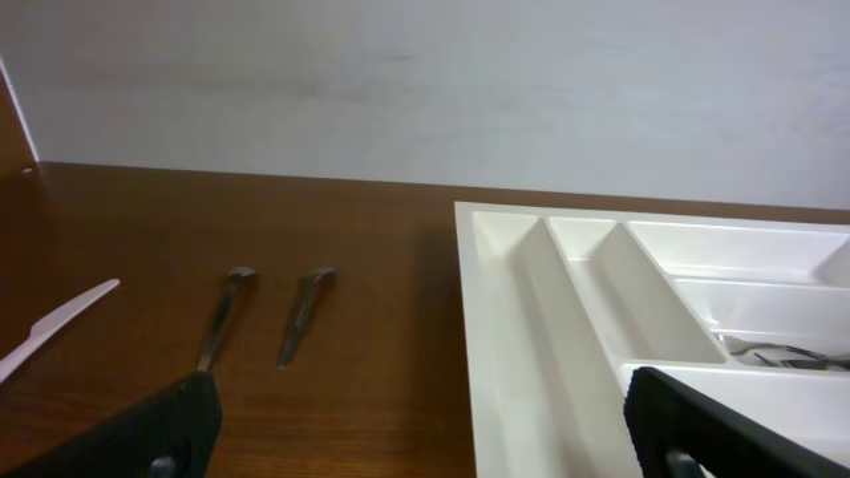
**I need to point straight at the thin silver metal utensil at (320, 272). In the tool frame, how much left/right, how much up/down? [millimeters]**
left by 103 millimeters, down by 141 millimeters

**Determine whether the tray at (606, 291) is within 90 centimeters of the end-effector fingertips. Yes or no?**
yes

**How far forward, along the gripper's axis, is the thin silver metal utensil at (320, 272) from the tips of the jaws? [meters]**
0.291 meters

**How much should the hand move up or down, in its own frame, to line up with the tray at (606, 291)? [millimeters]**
down by 162 millimeters

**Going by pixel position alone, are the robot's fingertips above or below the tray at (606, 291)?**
below

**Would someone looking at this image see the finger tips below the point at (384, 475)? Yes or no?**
no

